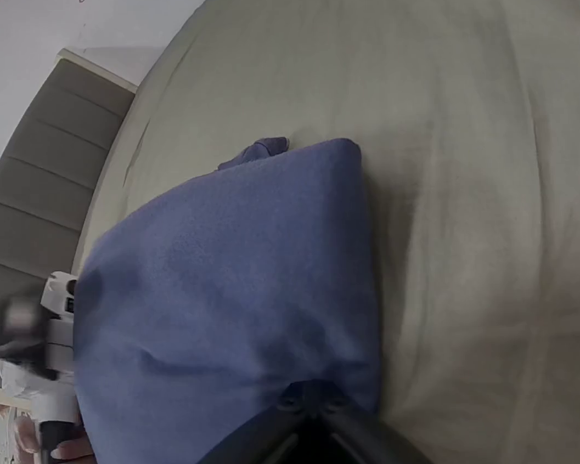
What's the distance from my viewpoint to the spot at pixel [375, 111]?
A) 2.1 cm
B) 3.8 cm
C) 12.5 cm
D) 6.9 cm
C) 12.5 cm
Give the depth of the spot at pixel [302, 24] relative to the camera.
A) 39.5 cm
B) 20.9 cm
B) 20.9 cm
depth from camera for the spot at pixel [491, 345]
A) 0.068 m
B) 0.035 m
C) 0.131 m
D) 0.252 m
A) 0.068 m
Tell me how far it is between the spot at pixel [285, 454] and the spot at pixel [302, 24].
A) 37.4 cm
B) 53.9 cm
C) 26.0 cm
C) 26.0 cm
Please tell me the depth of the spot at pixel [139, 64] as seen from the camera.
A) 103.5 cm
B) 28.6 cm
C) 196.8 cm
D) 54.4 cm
A) 103.5 cm
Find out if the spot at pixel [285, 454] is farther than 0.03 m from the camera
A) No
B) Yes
B) Yes
